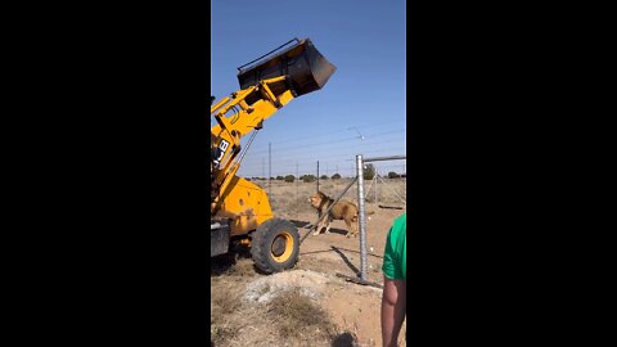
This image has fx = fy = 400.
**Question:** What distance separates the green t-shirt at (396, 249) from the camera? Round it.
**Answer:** 111 inches

